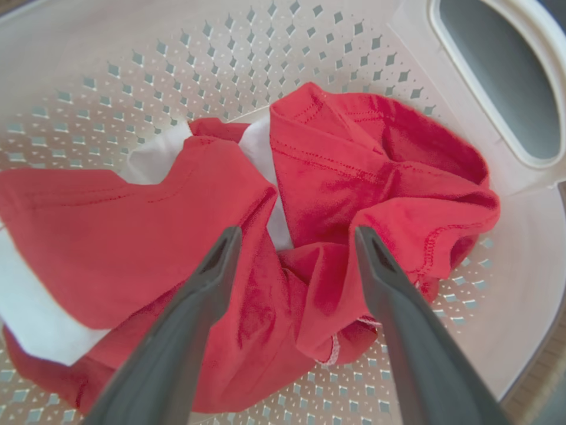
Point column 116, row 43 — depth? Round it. roughly 14 cm
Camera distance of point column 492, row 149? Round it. roughly 14 cm
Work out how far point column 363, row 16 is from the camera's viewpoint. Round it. roughly 16 cm
